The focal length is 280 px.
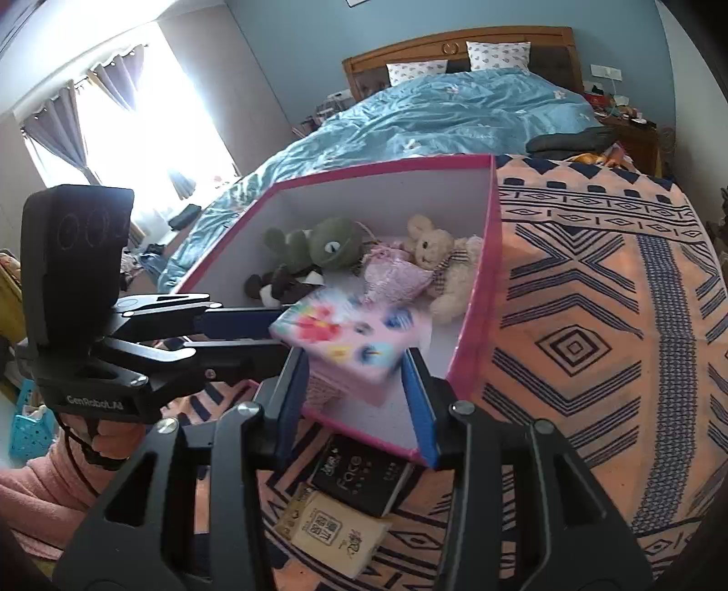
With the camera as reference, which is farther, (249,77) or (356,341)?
(249,77)

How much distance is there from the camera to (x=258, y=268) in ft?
1.186

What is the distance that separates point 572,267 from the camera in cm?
21.3

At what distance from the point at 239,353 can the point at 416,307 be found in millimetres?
177

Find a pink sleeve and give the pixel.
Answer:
[41, 491]

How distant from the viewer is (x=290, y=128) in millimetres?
2578

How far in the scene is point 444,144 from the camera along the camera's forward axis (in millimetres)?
693

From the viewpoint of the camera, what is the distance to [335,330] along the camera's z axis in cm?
13.5

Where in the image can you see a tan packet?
(337, 531)

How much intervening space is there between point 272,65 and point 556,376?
10.060 feet

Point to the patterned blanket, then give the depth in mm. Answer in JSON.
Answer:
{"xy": [591, 318], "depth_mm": 175}

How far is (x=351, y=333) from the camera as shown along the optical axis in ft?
0.436

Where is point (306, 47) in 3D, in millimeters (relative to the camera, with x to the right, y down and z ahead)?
(-407, -2086, 1774)

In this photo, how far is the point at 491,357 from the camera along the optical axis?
20.1cm

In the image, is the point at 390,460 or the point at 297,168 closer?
the point at 390,460

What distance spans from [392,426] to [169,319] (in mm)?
176

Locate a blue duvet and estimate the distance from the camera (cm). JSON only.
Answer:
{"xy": [454, 114], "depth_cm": 83.8}

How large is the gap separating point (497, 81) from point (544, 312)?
4.934 ft

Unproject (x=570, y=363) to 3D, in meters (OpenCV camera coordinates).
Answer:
(0.171, 0.062, 0.164)

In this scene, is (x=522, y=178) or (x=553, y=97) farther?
(x=553, y=97)

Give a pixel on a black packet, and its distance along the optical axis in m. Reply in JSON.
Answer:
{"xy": [359, 477], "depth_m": 0.162}

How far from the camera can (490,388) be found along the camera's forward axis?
7.31 inches
